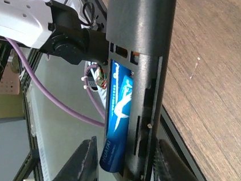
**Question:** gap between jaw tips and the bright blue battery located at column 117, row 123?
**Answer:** 16 millimeters

